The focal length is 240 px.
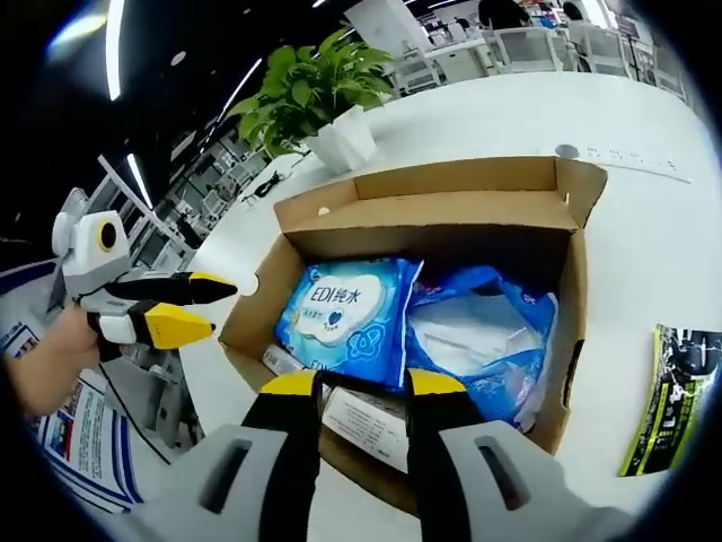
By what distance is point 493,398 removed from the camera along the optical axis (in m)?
0.097

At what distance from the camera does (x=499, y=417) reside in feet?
0.300

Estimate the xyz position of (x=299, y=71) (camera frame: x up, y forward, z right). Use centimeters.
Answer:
(40.0, 35.3, -12.9)

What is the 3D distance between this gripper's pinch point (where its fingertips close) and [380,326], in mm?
51

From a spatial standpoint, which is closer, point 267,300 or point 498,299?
point 498,299

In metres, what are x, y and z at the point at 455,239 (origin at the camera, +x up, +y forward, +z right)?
(0.018, 0.150, 0.062)

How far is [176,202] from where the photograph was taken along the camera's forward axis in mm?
4491

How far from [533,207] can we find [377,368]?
167 millimetres

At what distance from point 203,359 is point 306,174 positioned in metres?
0.623

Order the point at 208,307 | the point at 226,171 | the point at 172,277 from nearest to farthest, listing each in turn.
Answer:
the point at 172,277, the point at 208,307, the point at 226,171

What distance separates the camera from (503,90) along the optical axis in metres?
0.418

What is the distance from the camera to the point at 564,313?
0.300 ft

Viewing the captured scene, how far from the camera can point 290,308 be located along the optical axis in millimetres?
279

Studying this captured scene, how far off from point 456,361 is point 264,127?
1.867ft

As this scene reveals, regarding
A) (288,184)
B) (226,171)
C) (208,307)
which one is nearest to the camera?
(208,307)

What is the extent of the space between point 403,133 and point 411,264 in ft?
1.562

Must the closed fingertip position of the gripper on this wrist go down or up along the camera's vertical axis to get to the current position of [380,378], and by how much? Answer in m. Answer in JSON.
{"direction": "down", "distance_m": 0.022}

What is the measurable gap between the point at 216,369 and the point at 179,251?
6.646ft

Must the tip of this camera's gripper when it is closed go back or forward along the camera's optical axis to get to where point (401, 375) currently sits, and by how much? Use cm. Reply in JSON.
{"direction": "forward", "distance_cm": 2.1}

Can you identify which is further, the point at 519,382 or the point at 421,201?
the point at 421,201

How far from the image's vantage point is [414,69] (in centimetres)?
212.4

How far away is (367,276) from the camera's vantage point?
21.7cm

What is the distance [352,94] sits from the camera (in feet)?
1.294

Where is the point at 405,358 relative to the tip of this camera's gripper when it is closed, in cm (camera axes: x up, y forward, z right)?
(-0.8, 2.5, 1.8)

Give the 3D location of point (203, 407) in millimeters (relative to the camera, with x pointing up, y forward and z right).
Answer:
(-261, 310, -295)

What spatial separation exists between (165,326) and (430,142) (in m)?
0.496
